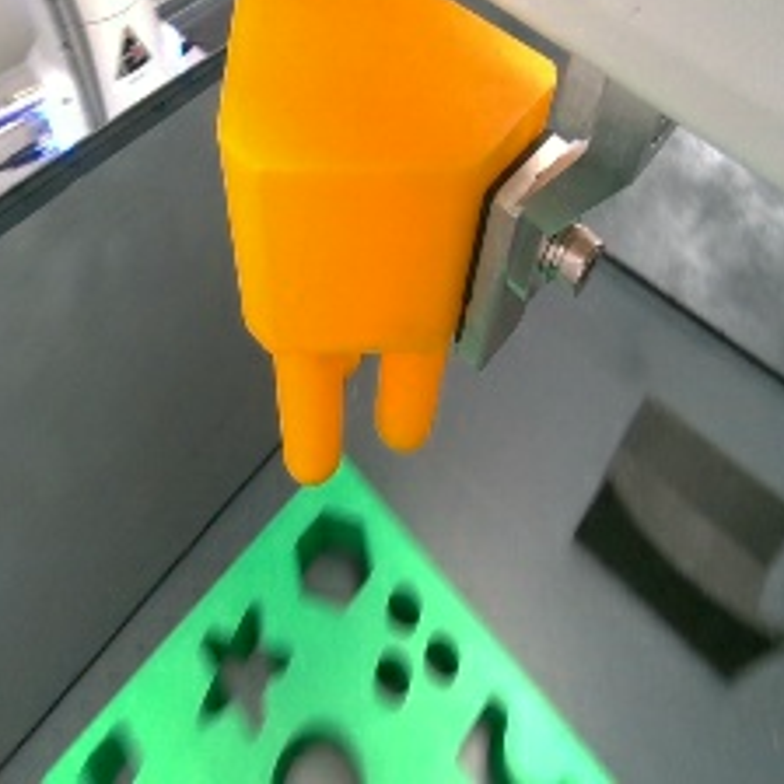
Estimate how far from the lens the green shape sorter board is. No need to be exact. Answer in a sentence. I'd say 34 centimetres.
